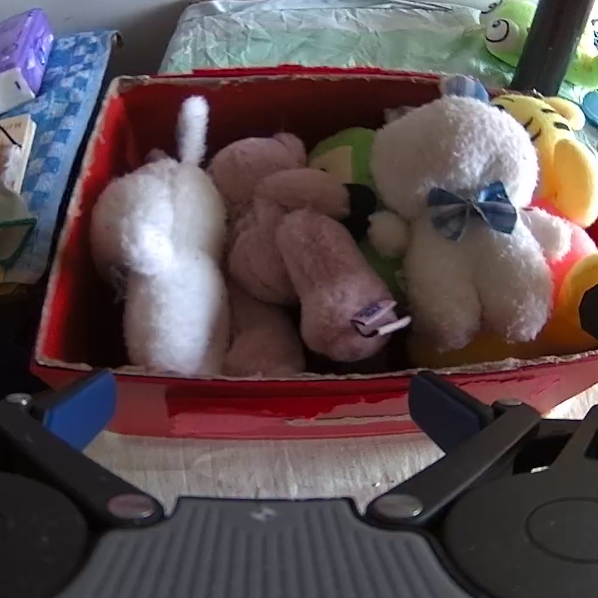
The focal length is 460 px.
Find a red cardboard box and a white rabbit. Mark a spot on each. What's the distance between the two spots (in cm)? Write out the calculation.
Red cardboard box: at (283, 409), depth ≈ 17.6 cm
White rabbit: at (163, 254), depth ≈ 19.4 cm
Difference across the image ≈ 8.1 cm
Depth difference = 19.4 - 17.6 = 1.8 cm
Straight-line distance = √(difference across the image² + depth difference²) = √(8.1² + 1.8²) = 8.3 cm
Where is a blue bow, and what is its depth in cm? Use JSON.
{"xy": [460, 223], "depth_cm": 19.0}
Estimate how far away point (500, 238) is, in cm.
18.0
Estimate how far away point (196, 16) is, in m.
0.557
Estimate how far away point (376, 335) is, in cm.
17.6
